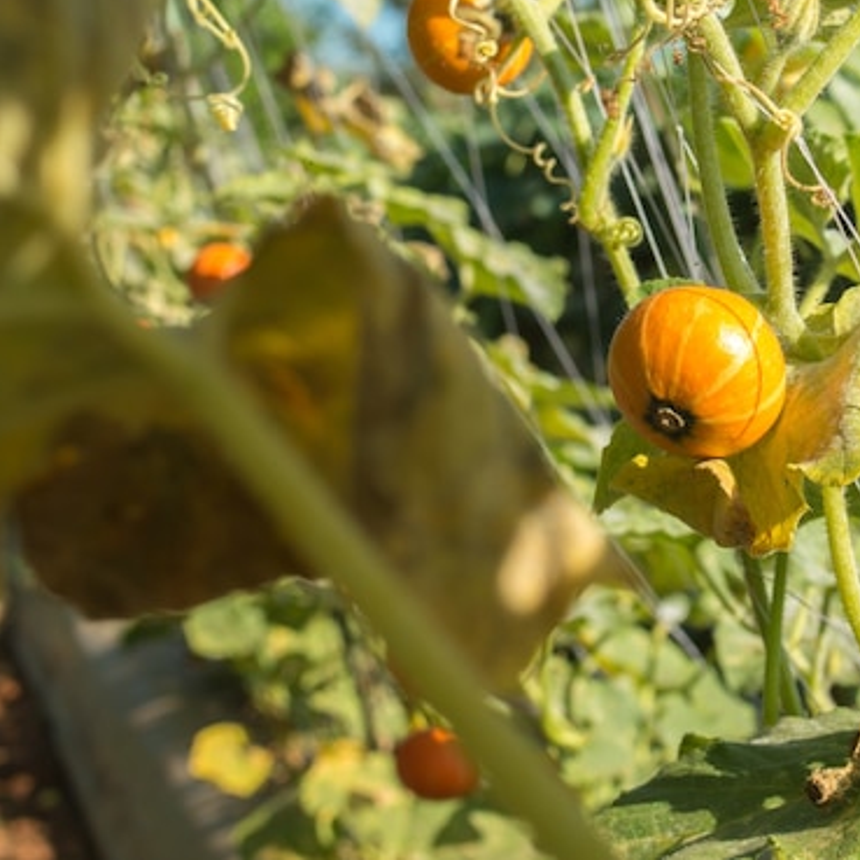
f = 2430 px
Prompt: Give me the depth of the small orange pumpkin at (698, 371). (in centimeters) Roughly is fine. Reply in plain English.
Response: From where the picture was taken, the small orange pumpkin at (698, 371) is about 100 centimeters away.

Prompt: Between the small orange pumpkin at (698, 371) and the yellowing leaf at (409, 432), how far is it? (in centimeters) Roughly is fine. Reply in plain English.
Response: The yellowing leaf at (409, 432) and the small orange pumpkin at (698, 371) are 27 centimeters apart.

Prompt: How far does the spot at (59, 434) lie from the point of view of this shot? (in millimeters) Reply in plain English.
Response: Seen from the camera, the spot at (59, 434) lies at a depth of 773 millimeters.

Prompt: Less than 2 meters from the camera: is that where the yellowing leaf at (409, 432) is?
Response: Yes

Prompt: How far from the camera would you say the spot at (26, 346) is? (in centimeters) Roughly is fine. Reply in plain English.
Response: The range from the camera to the spot at (26, 346) is 73 centimeters.

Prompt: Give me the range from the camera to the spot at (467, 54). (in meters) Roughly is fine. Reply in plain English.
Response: The distance between the lens and the spot at (467, 54) is 1.32 meters.

